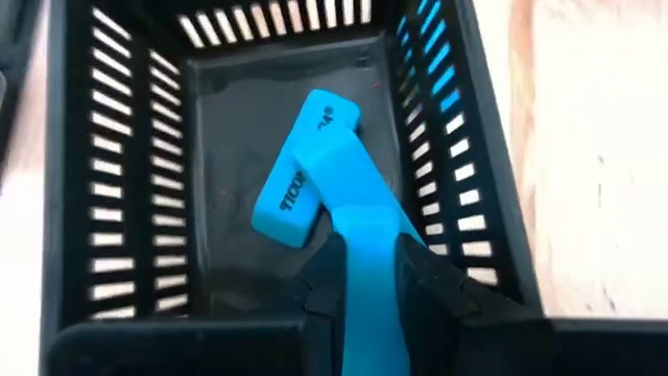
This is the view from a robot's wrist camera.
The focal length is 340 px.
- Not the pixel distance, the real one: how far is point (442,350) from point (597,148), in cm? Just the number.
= 21.4
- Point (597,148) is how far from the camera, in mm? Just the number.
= 212
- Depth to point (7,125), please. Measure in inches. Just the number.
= 8.9
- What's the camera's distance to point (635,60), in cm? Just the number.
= 21.6
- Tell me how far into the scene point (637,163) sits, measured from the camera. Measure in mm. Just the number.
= 209
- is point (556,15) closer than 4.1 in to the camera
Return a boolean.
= False
